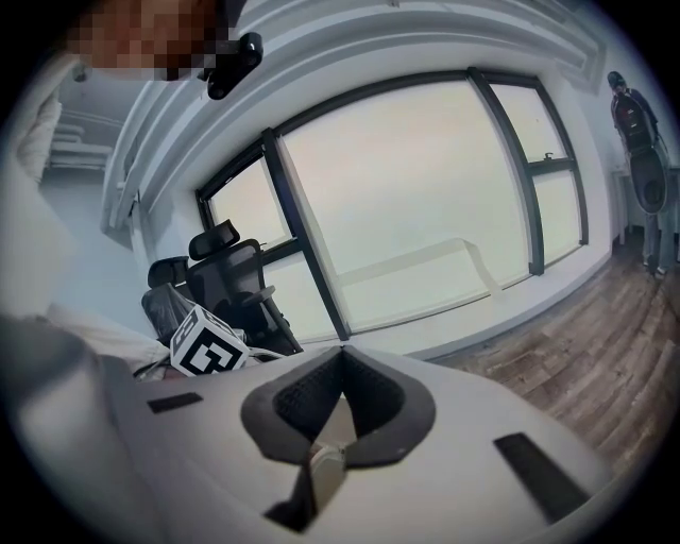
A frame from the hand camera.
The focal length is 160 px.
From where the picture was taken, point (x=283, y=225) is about 115.5 cm away.
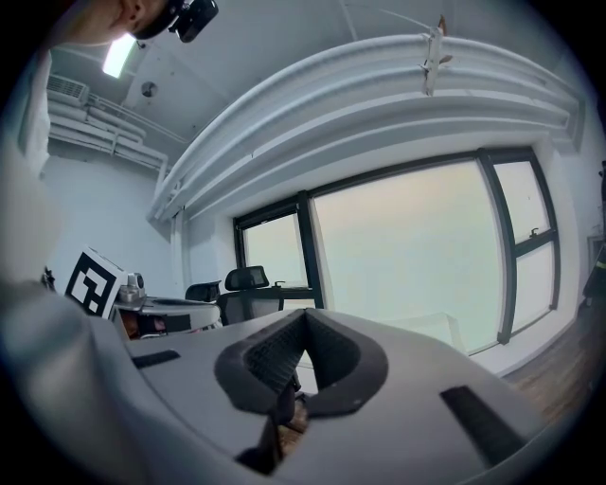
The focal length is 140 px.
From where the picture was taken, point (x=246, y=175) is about 127.0 cm away.
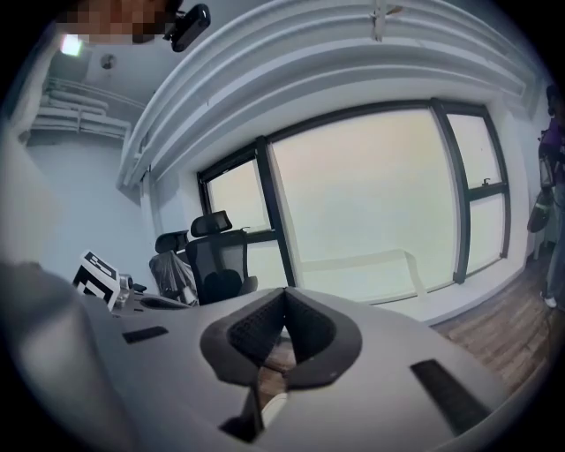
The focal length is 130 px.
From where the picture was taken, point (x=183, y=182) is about 130.0 cm away.
